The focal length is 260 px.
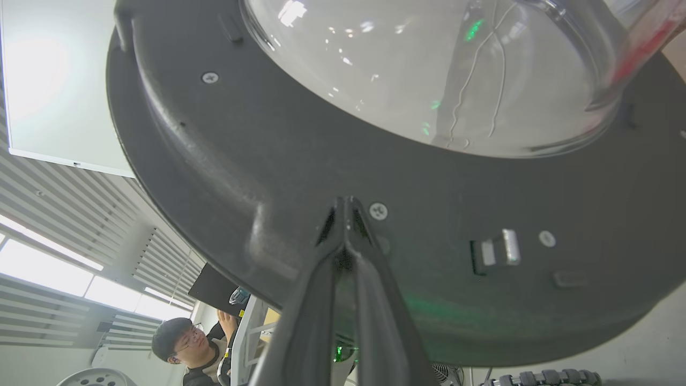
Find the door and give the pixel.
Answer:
[258,161]

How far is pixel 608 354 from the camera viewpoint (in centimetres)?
40.4

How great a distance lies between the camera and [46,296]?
80.11 inches
